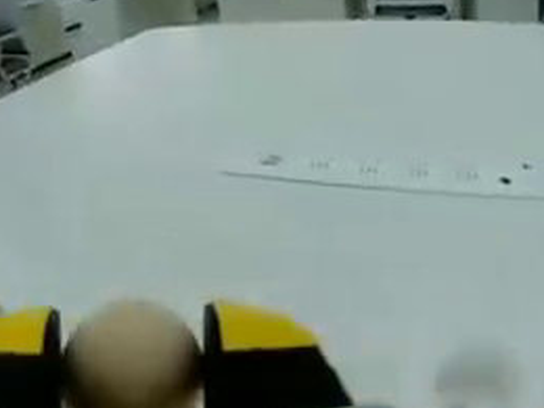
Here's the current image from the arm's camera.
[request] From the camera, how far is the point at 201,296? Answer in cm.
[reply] Somewhere near 25 cm.
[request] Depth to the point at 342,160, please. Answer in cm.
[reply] I'd say 38 cm.
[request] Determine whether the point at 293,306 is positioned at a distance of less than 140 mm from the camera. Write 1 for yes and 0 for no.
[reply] 0
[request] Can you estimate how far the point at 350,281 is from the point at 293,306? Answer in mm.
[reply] About 38 mm, straight-line.
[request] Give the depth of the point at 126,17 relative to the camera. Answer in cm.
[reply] The point at 126,17 sits about 272 cm away.
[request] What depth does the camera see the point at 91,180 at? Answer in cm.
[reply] It's roughly 37 cm from the lens.
